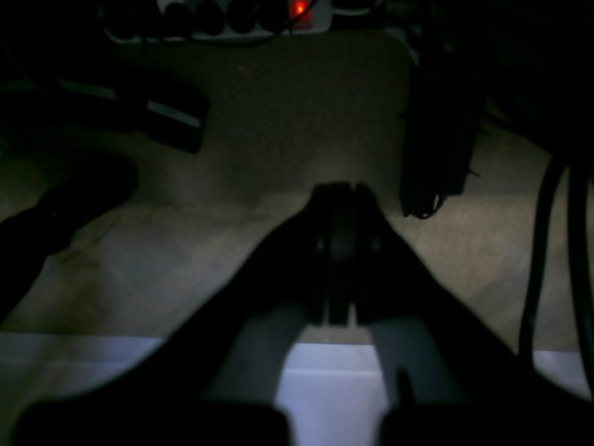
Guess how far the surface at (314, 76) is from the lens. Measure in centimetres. 49 centimetres
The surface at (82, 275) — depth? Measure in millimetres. 852 millimetres
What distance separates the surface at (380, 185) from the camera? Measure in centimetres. 58 centimetres
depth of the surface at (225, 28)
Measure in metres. 0.32 metres
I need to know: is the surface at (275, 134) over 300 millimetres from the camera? yes
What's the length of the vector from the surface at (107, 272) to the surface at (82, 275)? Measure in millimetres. 70 millimetres
